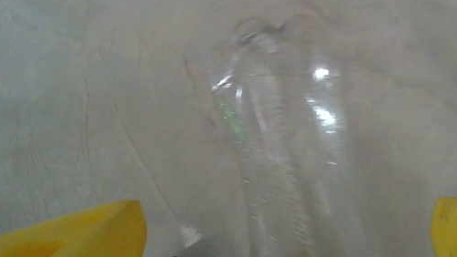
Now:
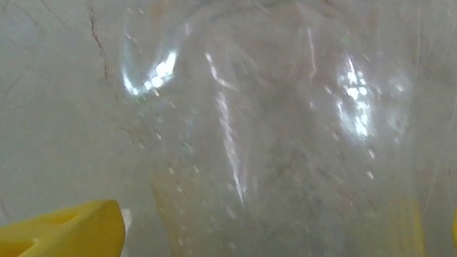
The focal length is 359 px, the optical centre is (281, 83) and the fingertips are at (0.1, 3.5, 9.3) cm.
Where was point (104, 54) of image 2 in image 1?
[191, 80]
